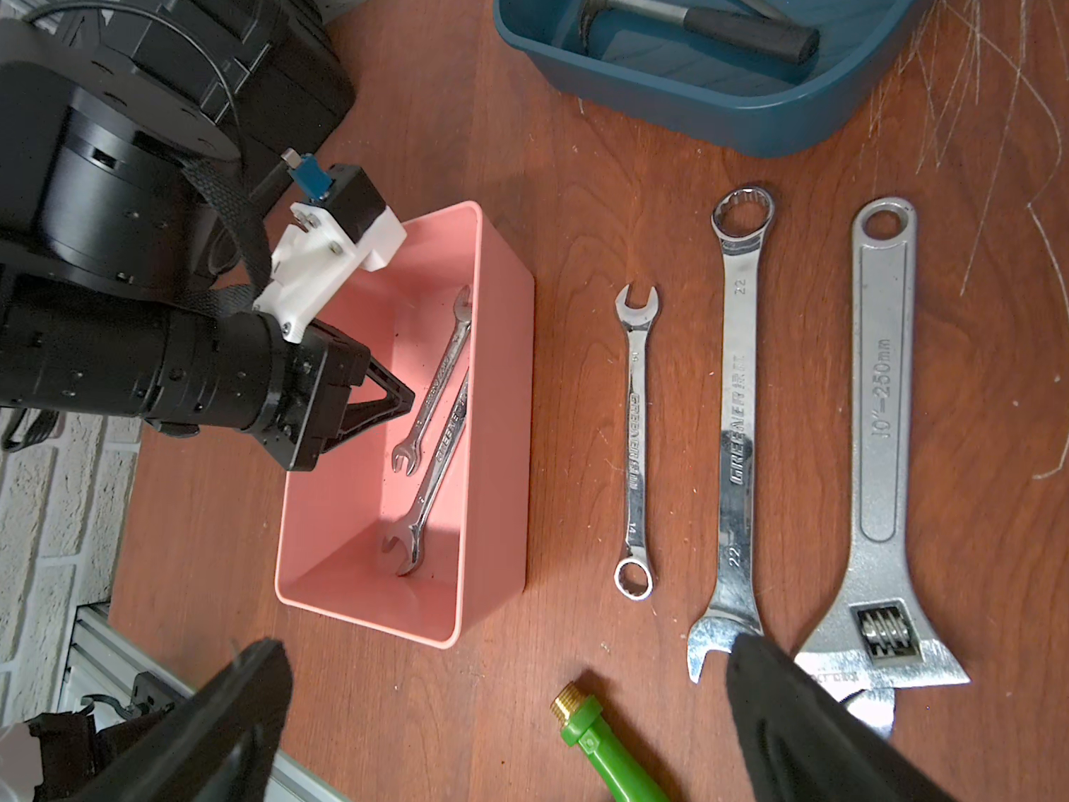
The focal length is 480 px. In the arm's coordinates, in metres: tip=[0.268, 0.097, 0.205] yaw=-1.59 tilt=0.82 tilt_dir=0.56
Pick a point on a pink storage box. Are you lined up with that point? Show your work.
Pink storage box: pixel (395, 306)
Going straight down, the gripper lands at: (700, 564)
Error right in the image ≈ -0.236 m
Error up in the image ≈ 0.183 m
Image right, in the arm's axes = (cos(yaw), sin(yaw)) = (cos(-1.59), sin(-1.59)) = (-0.019, -1.000)
Image up, in the arm's axes = (-sin(yaw), cos(yaw)) = (1.000, -0.019)
Move = error right · image right + error up · image up = -0.236 · (-0.019, -1.000) + 0.183 · (1.000, -0.019) = (0.187, 0.233) m
Target = tip + move = (0.268, 0.097) + (0.187, 0.233) = (0.455, 0.330) m
Length of the move = √(0.187² + 0.233²) = 0.299 m
Lined up (within 0.02 m)? 0.299 ≥ 0.02, so no
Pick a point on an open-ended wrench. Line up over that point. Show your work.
Open-ended wrench: pixel (729, 618)
Going straight down, the gripper lands at: (700, 564)
Error right in the image ≈ 0.013 m
Error up in the image ≈ -0.024 m
Image right, in the arm's axes = (cos(yaw), sin(yaw)) = (cos(-1.59), sin(-1.59)) = (-0.019, -1.000)
Image up, in the arm's axes = (-sin(yaw), cos(yaw)) = (1.000, -0.019)
Move = error right · image right + error up · image up = 0.013 · (-0.019, -1.000) + (-0.024) · (1.000, -0.019) = (-0.024, -0.013) m
Target = tip + move = (0.268, 0.097) + (-0.024, -0.013) = (0.244, 0.084) m
Length of the move = √((-0.024)² + (-0.013)²) = 0.027 m
Lined up already (within 0.02 m)? 0.027 ≥ 0.02, so no
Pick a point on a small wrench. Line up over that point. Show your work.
Small wrench: pixel (635, 318)
Going straight down, the gripper lands at: (700, 564)
Error right in the image ≈ -0.030 m
Error up in the image ≈ 0.137 m
Image right, in the arm's axes = (cos(yaw), sin(yaw)) = (cos(-1.59), sin(-1.59)) = (-0.019, -1.000)
Image up, in the arm's axes = (-sin(yaw), cos(yaw)) = (1.000, -0.019)
Move = error right · image right + error up · image up = -0.030 · (-0.019, -1.000) + 0.137 · (1.000, -0.019) = (0.138, 0.027) m
Target = tip + move = (0.268, 0.097) + (0.138, 0.027) = (0.406, 0.124) m
Length of the move = √(0.138² + 0.027²) = 0.141 m
Lined up already (within 0.02 m)? 0.141 ≥ 0.02, so no
